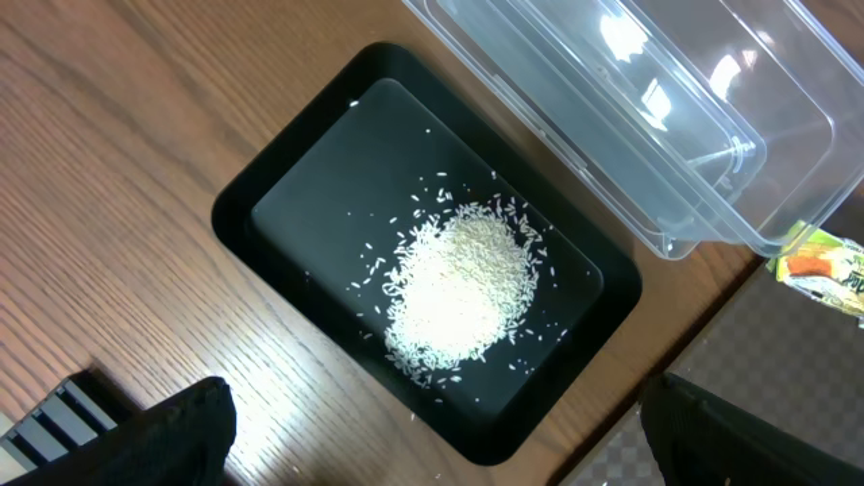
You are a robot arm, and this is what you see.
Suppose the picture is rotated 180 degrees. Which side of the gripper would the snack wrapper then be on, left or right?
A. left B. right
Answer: A
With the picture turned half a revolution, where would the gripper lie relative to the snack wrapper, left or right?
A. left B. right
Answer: B
